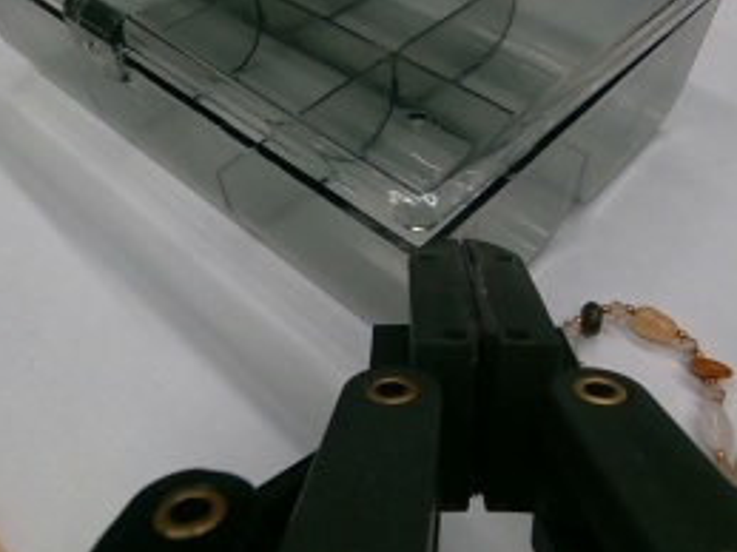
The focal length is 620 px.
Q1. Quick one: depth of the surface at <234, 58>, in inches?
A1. Roughly 8.1 in.

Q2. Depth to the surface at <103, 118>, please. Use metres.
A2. Roughly 0.191 m.

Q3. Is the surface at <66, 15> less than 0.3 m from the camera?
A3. Yes.

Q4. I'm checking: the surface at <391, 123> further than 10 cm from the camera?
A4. Yes.

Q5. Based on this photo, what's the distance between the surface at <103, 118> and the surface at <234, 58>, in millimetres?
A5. Roughly 46 mm.

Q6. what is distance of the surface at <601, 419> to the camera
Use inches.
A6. Roughly 2.5 in.

